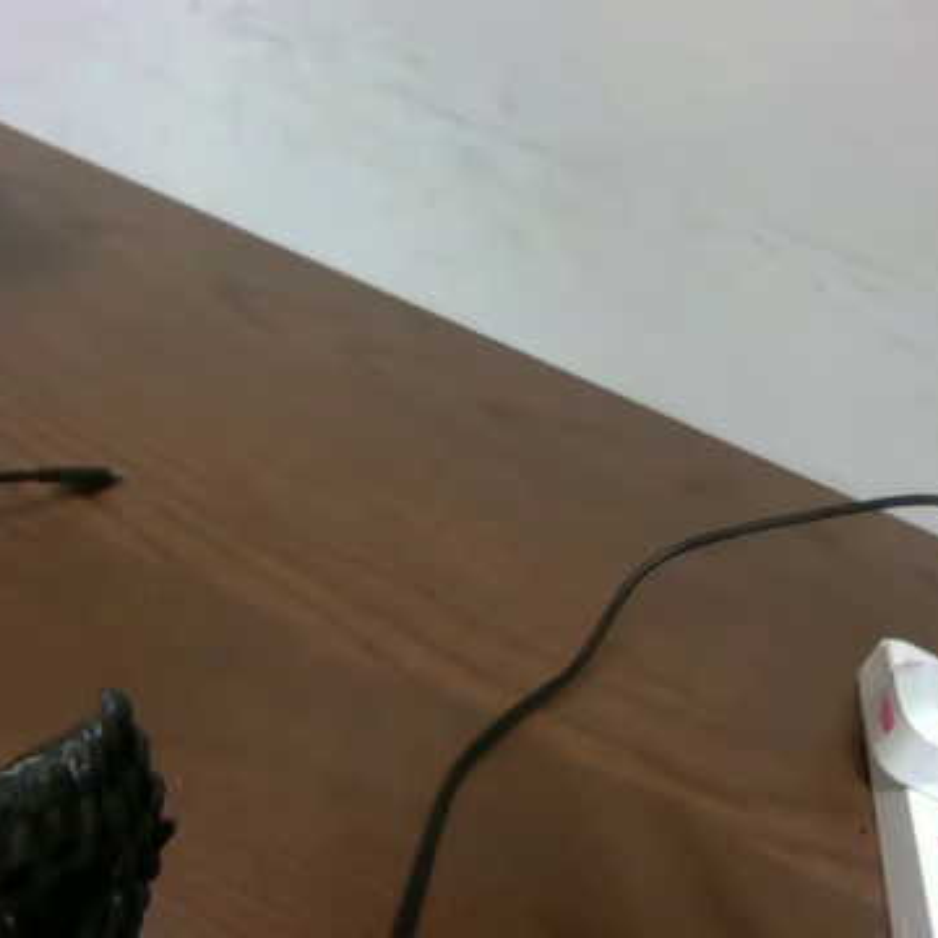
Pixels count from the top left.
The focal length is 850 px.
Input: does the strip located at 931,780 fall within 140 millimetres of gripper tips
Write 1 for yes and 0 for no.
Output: 0
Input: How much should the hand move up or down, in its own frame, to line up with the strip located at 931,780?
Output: 176 millimetres down
